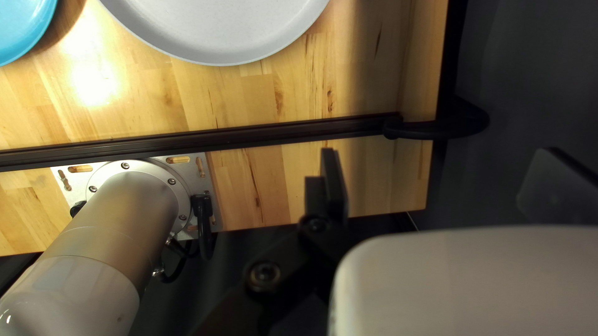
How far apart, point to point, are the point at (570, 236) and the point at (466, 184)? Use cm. 43.9 cm
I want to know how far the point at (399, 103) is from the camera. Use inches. 15.3 in
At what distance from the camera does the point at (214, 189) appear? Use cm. 42.8 cm
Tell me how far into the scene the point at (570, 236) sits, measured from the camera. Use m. 0.076 m
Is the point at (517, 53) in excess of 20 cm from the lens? yes
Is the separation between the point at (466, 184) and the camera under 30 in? yes
